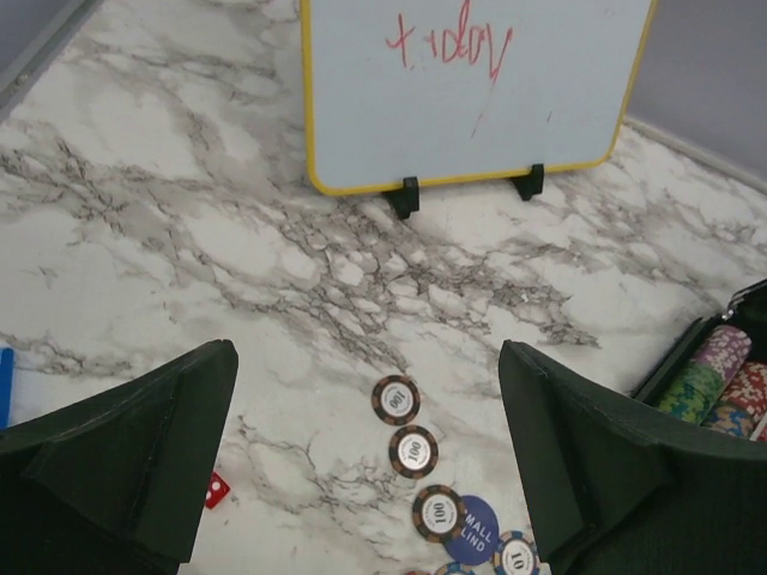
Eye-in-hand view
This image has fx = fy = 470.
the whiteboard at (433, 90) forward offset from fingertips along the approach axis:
30.2 centimetres.
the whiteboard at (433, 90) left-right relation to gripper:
Right.
